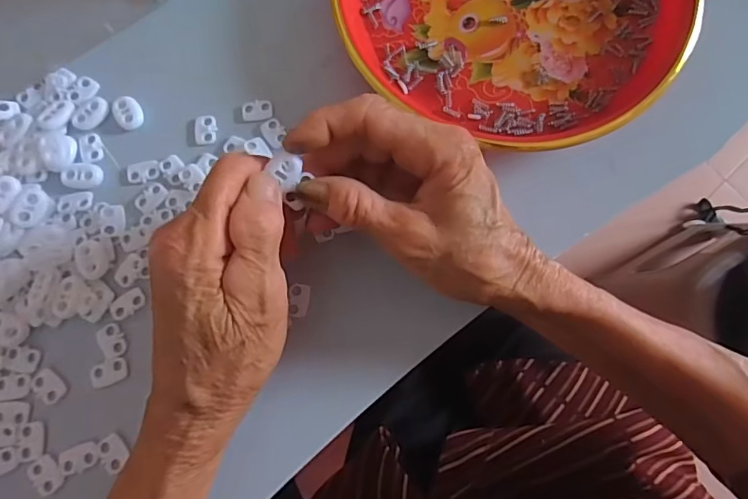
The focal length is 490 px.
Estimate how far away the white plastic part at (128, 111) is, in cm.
29.9
